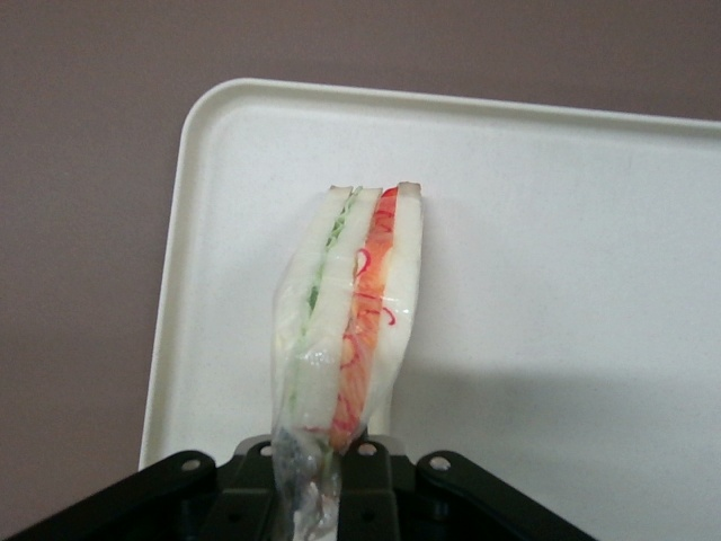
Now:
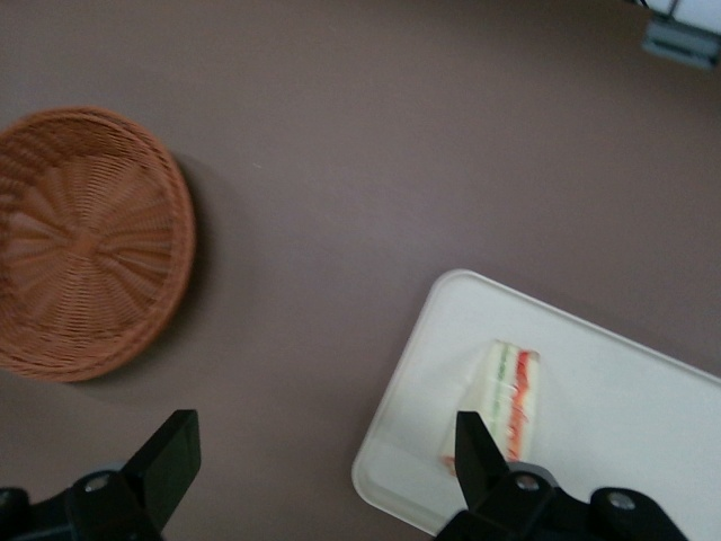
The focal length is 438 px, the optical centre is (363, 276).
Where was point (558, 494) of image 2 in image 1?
on the gripper
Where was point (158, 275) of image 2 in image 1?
out of view
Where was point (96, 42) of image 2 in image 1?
out of view
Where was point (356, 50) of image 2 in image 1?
out of view
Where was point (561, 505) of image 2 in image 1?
on the gripper
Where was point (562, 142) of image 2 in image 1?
out of view
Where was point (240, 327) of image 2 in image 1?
out of view
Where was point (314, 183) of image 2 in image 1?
out of view
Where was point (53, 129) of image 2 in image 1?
out of view
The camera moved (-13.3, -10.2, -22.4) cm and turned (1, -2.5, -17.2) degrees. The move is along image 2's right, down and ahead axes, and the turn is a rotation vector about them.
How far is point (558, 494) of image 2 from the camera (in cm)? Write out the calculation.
Same point in image 1: it moves with the camera, so can't triangulate
Depth ≈ 10.3 cm
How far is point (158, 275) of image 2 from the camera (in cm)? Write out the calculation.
Same point in image 1: out of view, so can't triangulate
Depth ≈ 48.6 cm
